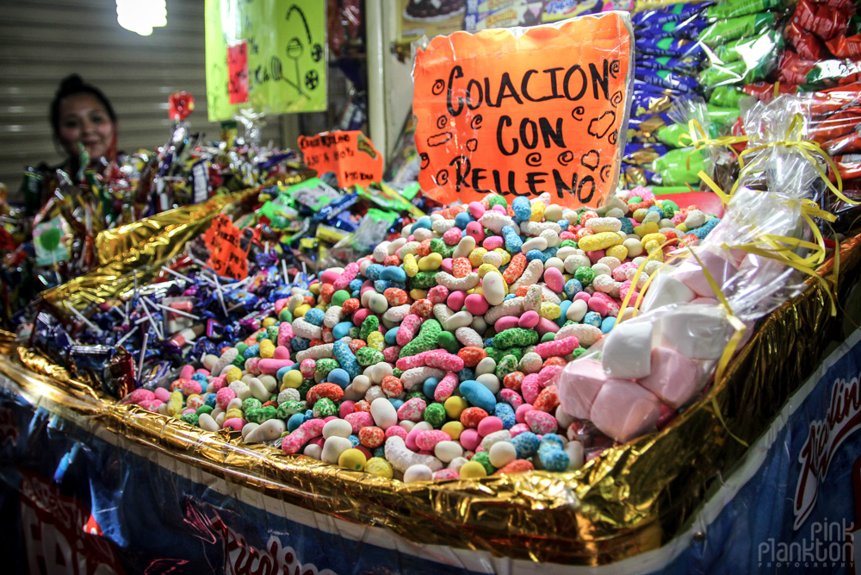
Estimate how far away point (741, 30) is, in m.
0.82
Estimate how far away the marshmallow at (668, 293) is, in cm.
50.4
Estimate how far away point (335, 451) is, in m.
0.53
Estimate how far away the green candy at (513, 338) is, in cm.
57.3
